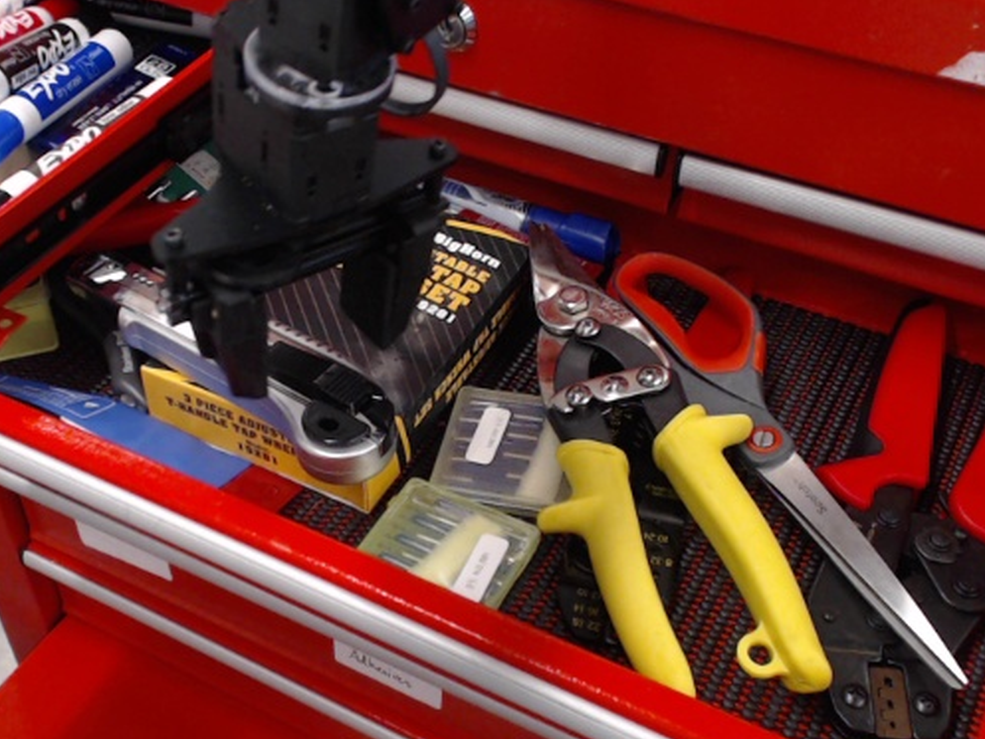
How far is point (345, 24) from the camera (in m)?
0.290
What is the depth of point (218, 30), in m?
0.326
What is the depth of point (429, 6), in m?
0.305
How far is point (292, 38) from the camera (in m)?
0.301
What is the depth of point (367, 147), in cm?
33.3
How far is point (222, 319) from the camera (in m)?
0.345
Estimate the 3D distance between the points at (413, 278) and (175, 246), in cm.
8.4
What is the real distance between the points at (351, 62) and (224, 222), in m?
0.063
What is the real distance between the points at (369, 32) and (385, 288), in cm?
10.4
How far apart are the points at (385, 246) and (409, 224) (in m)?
0.013
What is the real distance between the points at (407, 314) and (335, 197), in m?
0.067
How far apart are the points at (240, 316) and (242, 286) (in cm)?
0.9
